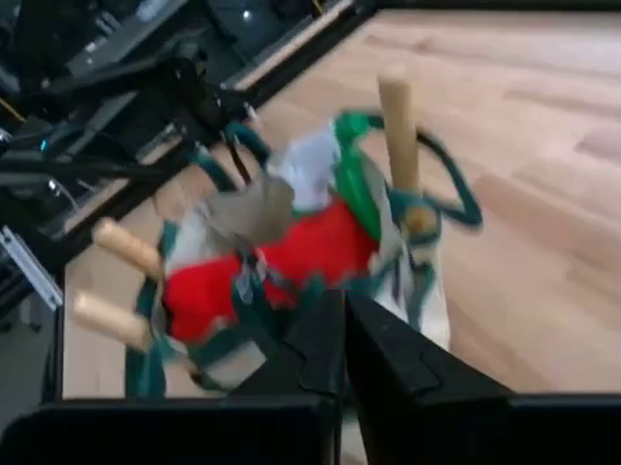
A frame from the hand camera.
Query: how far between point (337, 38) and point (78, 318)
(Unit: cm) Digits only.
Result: 71.4
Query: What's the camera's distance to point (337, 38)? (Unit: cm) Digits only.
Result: 77.9
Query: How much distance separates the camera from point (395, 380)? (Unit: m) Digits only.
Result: 0.063
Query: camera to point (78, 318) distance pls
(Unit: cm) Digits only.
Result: 22.2
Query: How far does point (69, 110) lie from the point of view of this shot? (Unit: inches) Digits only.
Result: 29.2
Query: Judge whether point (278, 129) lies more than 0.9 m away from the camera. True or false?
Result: false
